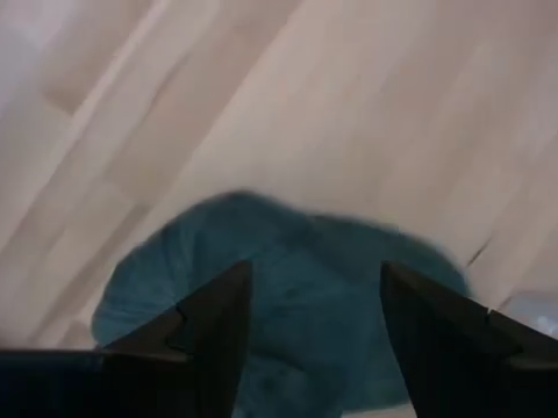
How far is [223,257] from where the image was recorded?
222 mm

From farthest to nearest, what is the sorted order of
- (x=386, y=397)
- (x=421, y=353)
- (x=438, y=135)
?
1. (x=438, y=135)
2. (x=386, y=397)
3. (x=421, y=353)

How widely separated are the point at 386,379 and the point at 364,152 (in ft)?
0.589

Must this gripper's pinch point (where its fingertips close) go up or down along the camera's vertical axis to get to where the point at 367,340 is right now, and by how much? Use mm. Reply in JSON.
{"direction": "down", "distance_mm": 71}

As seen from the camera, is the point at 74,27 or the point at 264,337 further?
the point at 74,27

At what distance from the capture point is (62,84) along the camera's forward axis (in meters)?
0.302

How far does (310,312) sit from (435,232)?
0.488 feet

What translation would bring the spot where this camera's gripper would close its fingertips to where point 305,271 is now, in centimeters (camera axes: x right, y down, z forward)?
(0.8, 1.9, 12.9)

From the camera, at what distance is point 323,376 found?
24.9cm

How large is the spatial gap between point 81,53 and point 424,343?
334 mm

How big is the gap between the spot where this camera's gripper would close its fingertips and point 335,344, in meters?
0.157

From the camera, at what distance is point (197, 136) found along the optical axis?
310mm

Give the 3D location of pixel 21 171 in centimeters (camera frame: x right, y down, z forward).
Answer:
(-20.7, -3.0, 29.7)

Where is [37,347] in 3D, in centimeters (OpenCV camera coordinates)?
(-19.3, 11.1, 29.4)

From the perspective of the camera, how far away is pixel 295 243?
0.798 feet

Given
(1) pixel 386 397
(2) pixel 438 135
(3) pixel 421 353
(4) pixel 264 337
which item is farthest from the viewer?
(2) pixel 438 135

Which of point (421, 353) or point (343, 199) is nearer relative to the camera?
point (421, 353)

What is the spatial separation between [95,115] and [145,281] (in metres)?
0.168

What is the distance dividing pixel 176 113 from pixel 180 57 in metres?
0.047

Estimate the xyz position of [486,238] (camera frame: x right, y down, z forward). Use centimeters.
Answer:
(18.1, 2.6, 32.9)

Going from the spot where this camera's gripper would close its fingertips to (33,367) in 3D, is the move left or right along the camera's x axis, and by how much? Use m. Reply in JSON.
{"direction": "left", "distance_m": 0.031}

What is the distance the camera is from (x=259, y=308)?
0.236m

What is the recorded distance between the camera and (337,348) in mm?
248

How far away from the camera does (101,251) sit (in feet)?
0.986

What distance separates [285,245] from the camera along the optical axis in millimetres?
237

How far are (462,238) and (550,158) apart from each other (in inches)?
4.28

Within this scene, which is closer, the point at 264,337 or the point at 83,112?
the point at 264,337
